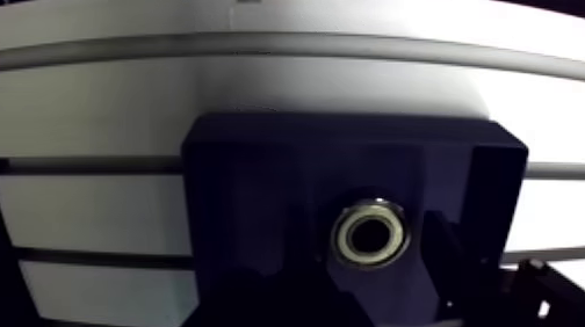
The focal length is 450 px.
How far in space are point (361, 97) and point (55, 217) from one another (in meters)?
0.15

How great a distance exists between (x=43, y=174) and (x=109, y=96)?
5.3 centimetres

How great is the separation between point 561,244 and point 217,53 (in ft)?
0.64

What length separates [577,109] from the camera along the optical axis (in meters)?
0.17

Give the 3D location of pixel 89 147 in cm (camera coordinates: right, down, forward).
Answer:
(-8.6, -0.7, 17.7)

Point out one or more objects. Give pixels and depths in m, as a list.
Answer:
- bearing [372, 232]: 0.180 m

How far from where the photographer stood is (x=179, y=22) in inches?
6.22

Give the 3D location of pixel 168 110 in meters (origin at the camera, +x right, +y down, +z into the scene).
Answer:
(-0.049, -0.021, 0.172)

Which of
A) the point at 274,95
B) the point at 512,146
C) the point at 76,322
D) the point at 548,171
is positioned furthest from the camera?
the point at 76,322

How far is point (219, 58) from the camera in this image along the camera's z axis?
0.17 metres

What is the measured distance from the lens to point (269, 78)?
0.17 metres

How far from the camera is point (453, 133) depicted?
15.8 centimetres

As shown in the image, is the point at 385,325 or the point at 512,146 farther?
the point at 385,325

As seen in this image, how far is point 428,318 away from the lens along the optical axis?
0.21 metres

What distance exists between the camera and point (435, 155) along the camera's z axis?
175 millimetres

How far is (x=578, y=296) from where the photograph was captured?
0.11 m

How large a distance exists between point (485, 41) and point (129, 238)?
0.583 ft

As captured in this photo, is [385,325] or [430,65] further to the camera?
[385,325]
